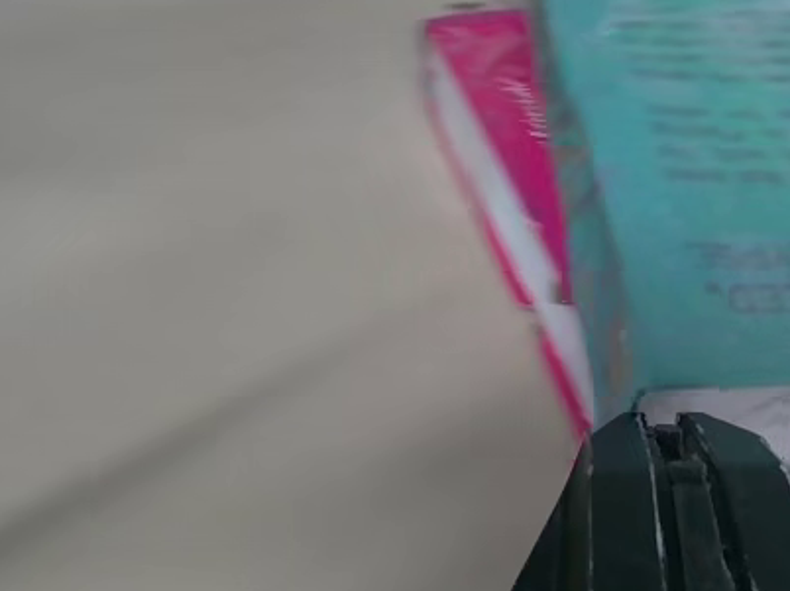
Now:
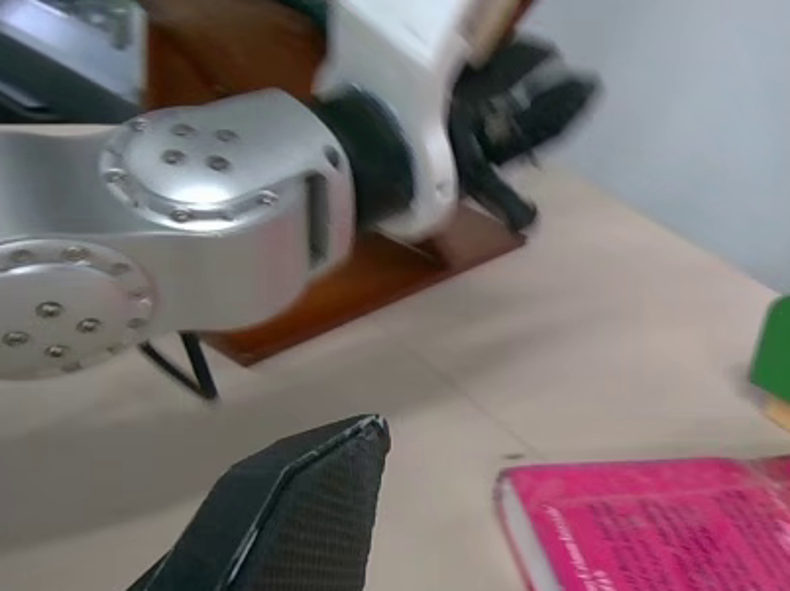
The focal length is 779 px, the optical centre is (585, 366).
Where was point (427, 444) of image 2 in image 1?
[317, 12]
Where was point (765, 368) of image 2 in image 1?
out of view
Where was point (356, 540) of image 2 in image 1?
on the gripper
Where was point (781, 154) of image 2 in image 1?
out of view
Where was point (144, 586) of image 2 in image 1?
on the gripper
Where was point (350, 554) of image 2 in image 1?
on the gripper
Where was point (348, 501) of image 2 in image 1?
on the gripper
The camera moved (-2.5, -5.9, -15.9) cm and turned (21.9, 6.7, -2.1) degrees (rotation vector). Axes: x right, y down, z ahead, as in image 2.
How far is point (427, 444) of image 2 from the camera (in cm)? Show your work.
Match in image 1: (317, 12)
Lens distortion: small
Corrected for the turn = (317, 12) rotated by (-21.9, -6.7, 2.1) degrees = (248, 313)
Parallax in x = 248 - 427 = -179 px
Pixels from centre = 248 - 585 = -337 px
Depth = (focal length * move right - pixels from centre * move ahead) / parallax = (779 * (-2.5) - (-337) * (-15.9)) / (-179) = (-1947.5 - 5358.3) / (-179) = -7305.8 / (-179) = 40.8 cm
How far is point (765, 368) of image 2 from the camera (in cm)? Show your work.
Match in image 1: out of view, so can't triangulate
Depth by eye ≈ 49.8 cm
